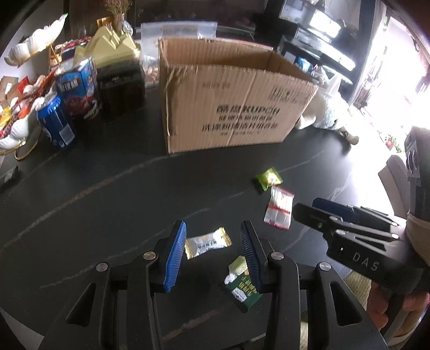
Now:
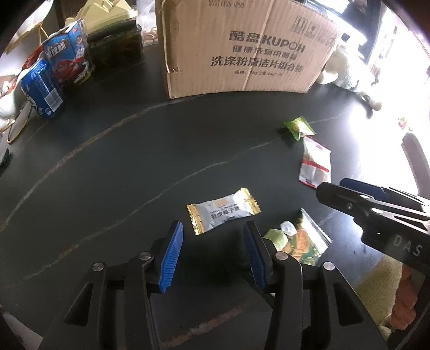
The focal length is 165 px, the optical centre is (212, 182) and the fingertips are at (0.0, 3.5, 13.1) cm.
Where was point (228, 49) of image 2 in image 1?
[215, 118]
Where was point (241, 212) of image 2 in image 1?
[218, 245]
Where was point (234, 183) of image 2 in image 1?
[215, 224]
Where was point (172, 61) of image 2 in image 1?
[172, 127]
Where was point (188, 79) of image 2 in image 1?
[184, 140]
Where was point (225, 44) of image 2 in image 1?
[213, 114]
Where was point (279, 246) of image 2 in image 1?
[243, 268]
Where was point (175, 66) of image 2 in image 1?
[174, 131]
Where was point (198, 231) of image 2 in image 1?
[189, 257]
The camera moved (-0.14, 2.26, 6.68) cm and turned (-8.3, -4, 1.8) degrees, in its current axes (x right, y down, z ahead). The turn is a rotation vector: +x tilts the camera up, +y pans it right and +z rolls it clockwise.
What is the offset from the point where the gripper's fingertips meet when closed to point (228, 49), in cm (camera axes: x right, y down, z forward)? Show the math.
Same point in image 1: (215, 118)
Lens distortion: too large to triangulate
Depth by eye ≈ 13.1 cm
Right of the camera ≈ 1.6 cm
Down from the camera ≈ -14.0 cm
Offset = (right, down, depth) − fingertips = (1.6, -14.0, 13.1) − (0.0, 3.5, 13.1) = (1.6, -17.5, 0.0) cm
Is that point where the fingertips would close? no
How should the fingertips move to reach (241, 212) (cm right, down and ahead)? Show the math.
Same point in image 1: (218, 245)
Lens distortion: too large to triangulate
Depth by eye ≈ 13.5 cm
Right of the camera = (x − centre x) × depth ÷ focal length = (241 − 212) × 13.5 ÷ 165 = 2.4 cm
Down from the camera = (y − centre y) × depth ÷ focal length = (212 − 182) × 13.5 ÷ 165 = 2.5 cm
Offset = (right, down, depth) − fingertips = (2.4, 2.5, 13.5) − (0.0, 3.5, 13.1) = (2.4, -1.0, 0.4) cm
Is that point where the fingertips would close? maybe
